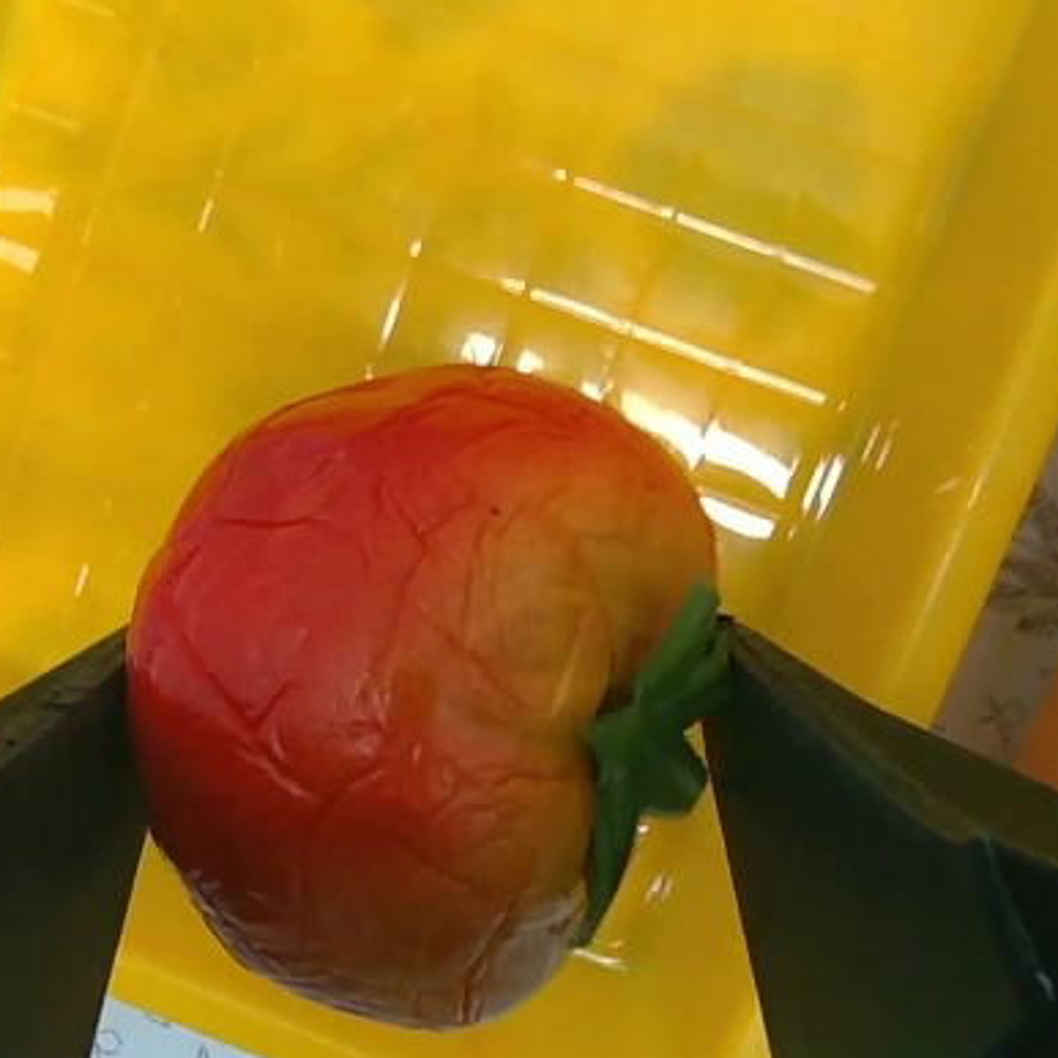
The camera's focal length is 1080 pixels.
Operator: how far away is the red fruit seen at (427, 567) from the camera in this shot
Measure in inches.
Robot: 4.3 inches
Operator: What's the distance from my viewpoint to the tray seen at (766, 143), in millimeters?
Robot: 240 millimeters
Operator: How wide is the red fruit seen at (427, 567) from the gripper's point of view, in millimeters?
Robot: 53 millimeters
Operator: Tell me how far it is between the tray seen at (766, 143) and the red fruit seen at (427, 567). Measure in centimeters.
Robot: 17.4 centimeters
